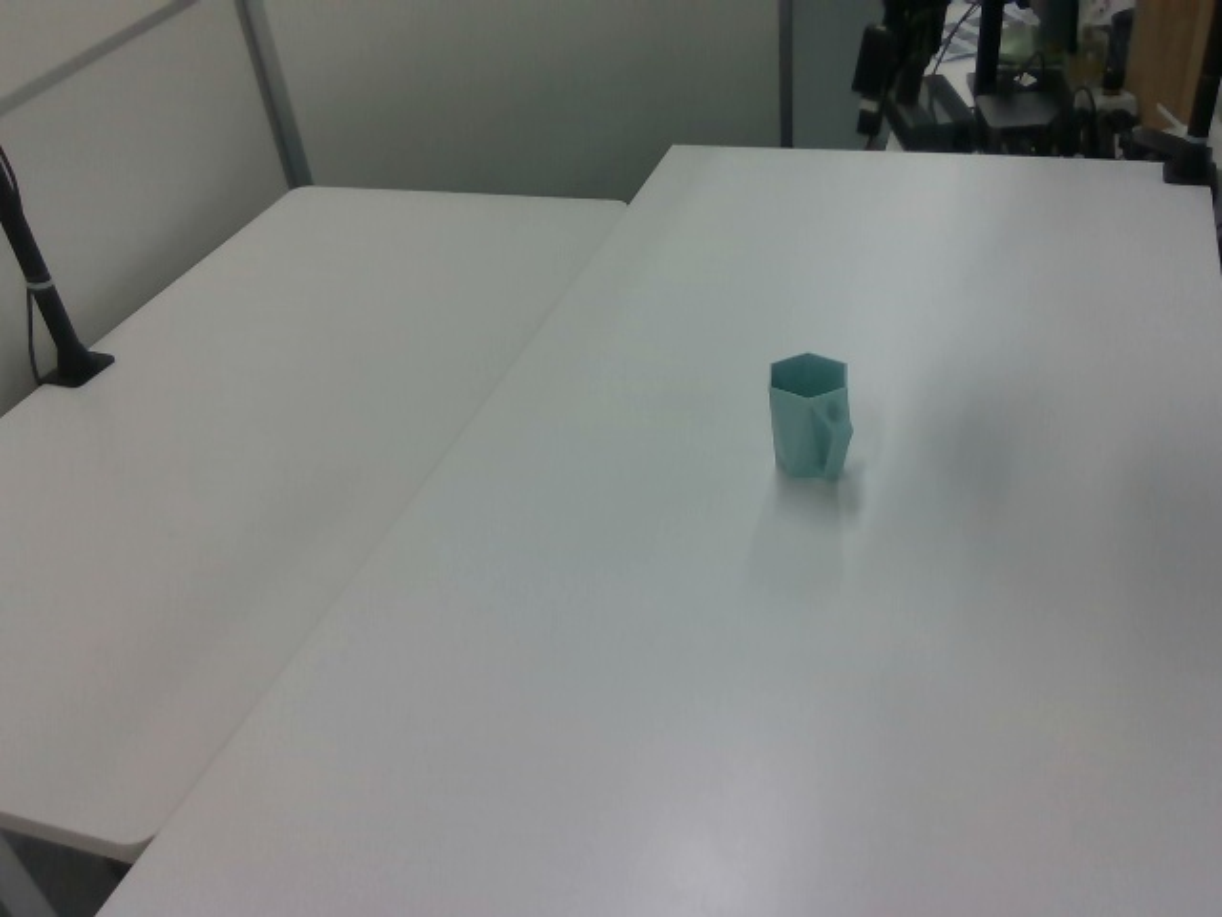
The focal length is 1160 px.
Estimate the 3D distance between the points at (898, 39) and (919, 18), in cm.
4.1
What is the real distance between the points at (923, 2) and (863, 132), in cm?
12.4
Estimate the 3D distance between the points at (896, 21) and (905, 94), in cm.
12.3
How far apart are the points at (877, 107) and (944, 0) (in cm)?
10.5
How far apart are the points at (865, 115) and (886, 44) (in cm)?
7.4
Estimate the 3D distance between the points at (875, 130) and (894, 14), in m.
0.10
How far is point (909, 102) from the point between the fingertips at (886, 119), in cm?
4.4
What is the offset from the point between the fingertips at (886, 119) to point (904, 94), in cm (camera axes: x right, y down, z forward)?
2.3, -3.1, 2.4
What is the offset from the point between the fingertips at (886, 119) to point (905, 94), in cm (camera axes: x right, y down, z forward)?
2.4, -3.1, 2.3
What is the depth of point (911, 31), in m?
1.05
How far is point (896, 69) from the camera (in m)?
1.05
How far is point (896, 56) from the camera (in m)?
1.06
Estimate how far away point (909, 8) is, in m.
1.03
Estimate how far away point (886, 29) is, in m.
1.02
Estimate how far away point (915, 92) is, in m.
1.14
